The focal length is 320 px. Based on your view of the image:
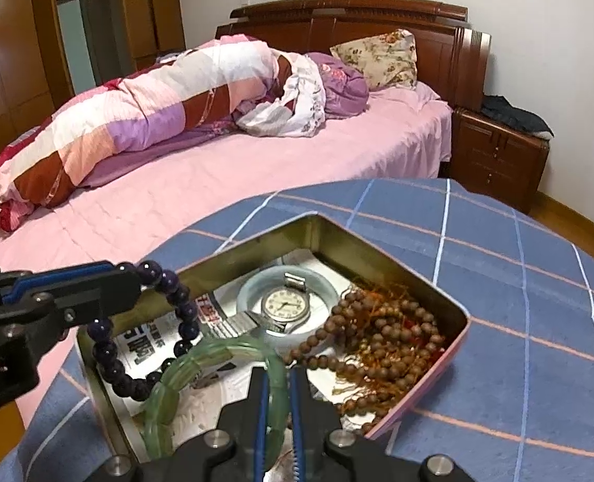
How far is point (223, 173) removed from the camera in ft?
2.485

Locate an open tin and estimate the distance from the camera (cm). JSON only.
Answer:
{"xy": [419, 294], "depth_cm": 19.8}

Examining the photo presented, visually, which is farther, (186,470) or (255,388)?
(255,388)

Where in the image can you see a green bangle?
(200, 362)

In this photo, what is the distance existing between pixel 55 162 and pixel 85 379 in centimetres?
82.1

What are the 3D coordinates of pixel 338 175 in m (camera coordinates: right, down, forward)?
(0.101, -0.162, 0.768)

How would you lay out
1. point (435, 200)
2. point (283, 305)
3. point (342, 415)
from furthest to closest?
point (435, 200) > point (283, 305) > point (342, 415)

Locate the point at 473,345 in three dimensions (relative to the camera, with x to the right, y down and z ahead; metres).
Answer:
(0.132, 0.071, 0.201)

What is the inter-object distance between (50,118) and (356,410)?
1128mm

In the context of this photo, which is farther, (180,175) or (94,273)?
(180,175)

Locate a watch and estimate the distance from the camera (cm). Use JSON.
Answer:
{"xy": [284, 304], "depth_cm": 22.7}

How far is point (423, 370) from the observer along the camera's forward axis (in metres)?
0.171

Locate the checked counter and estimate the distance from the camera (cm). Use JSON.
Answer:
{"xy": [544, 356], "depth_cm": 18.6}

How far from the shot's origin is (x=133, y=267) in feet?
0.436

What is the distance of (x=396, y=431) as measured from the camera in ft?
0.513

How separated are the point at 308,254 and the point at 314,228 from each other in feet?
0.086

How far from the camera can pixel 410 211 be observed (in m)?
0.325

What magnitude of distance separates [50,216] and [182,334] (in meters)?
0.807

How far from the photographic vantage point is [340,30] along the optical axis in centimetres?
167.8

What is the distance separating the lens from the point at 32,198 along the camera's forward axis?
67.0 cm

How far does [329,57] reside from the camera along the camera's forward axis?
1249mm
